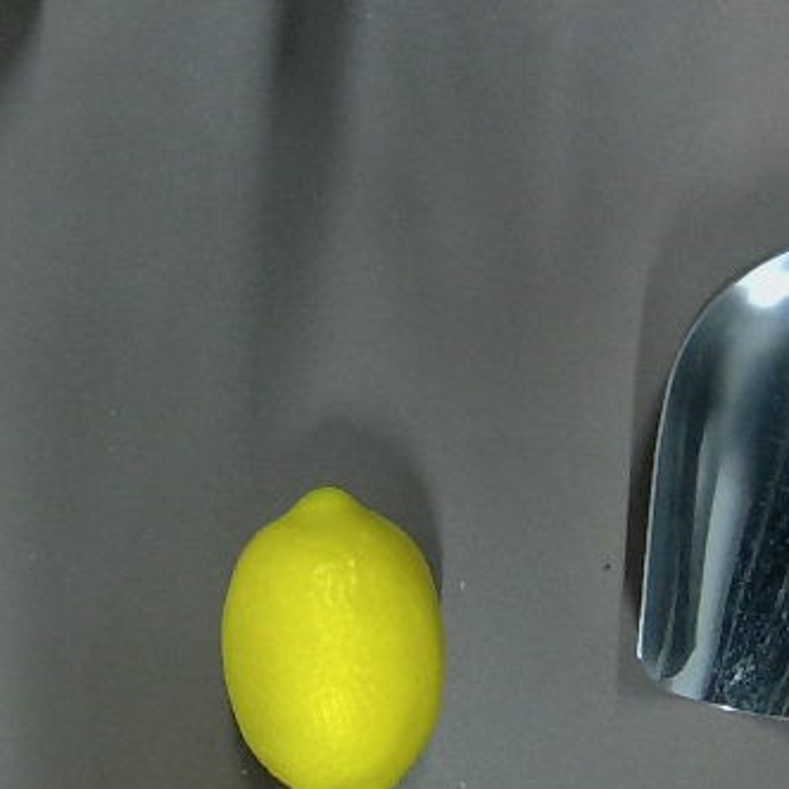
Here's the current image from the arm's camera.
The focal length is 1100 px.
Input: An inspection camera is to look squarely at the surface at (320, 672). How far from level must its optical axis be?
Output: Around 85 degrees.
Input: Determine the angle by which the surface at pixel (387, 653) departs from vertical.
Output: Around 63 degrees.
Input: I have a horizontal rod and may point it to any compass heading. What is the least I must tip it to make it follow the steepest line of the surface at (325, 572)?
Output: Around 23 degrees.
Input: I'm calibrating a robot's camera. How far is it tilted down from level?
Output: Around 89 degrees.
